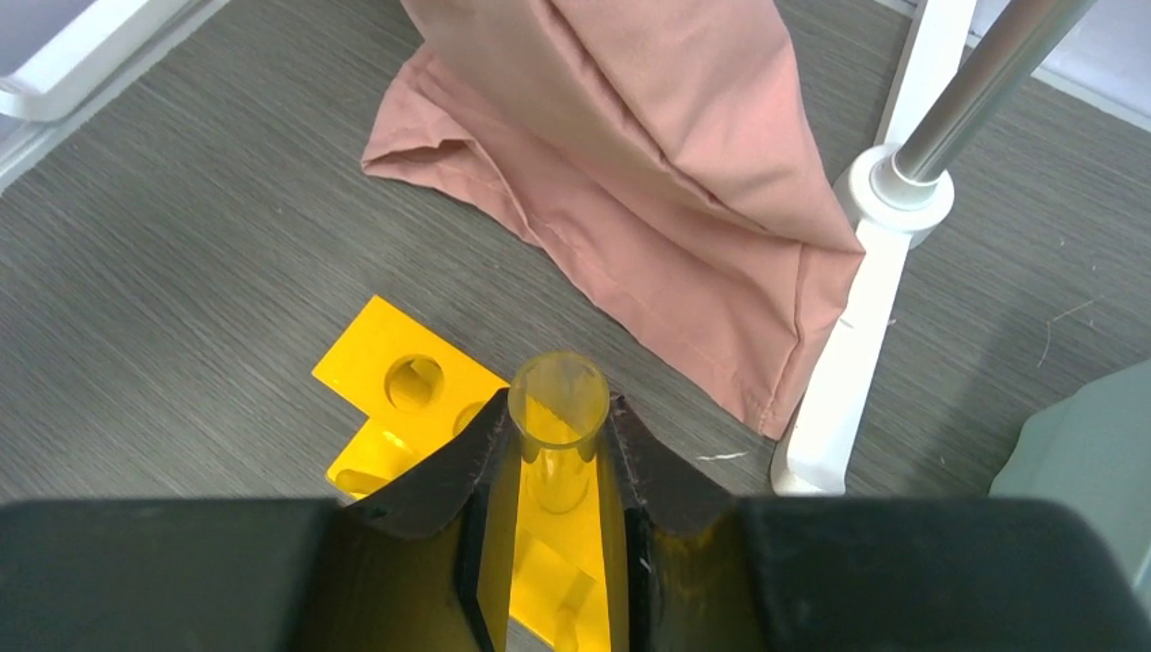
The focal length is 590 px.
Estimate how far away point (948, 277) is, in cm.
32.9
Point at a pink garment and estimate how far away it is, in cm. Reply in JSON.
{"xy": [597, 116], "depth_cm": 17.2}
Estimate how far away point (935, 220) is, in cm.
31.1
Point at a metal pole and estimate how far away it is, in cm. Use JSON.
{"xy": [949, 135], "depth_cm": 26.9}
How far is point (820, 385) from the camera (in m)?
0.287
